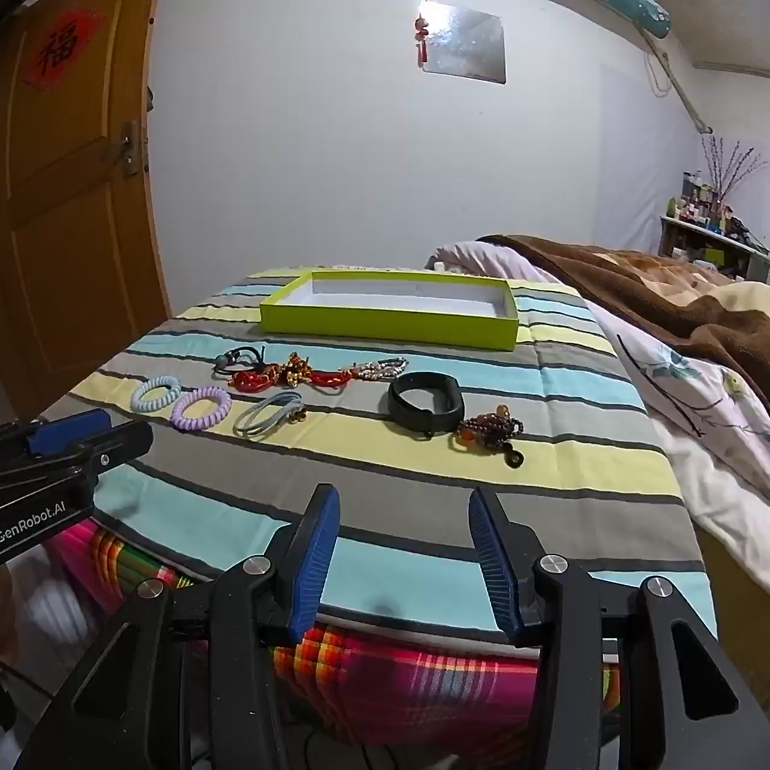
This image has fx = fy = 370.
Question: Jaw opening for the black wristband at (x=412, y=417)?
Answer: Roughly 0.053 m.

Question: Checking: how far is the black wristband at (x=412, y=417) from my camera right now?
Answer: Roughly 0.249 m.

